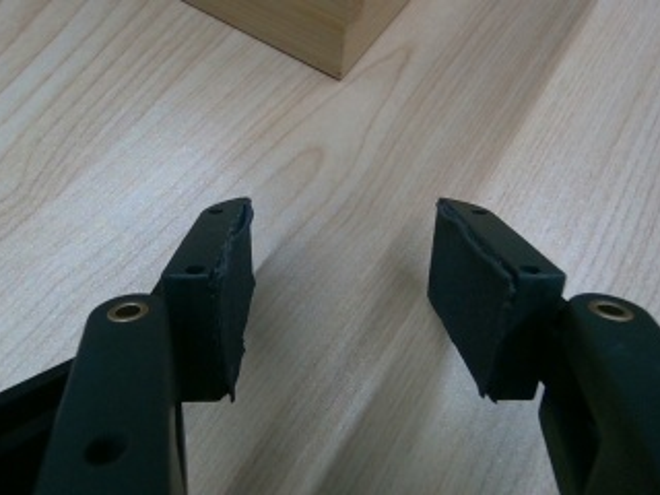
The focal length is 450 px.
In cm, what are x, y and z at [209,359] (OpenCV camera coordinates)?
(-2.0, 1.8, 7.3)

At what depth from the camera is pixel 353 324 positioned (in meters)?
0.106

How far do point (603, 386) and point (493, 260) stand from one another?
0.97 inches

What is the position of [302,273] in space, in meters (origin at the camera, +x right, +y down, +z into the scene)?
(-0.007, 0.006, 0.110)

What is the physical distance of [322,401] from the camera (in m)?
0.099

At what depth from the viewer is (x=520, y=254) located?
7.2 cm

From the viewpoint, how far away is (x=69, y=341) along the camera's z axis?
0.328 ft

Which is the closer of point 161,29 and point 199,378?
point 199,378

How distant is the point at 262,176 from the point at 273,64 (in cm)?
3.9

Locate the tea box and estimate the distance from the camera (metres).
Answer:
(310,25), 0.122 metres

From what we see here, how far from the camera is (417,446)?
0.096 meters

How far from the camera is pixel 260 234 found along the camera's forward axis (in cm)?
11.4

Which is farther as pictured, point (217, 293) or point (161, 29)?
point (161, 29)

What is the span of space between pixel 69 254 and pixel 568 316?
10.8 cm

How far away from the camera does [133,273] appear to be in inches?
4.20

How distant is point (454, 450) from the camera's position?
0.097 metres

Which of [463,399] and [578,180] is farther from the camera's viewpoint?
[578,180]

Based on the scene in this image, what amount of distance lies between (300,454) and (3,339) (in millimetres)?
72
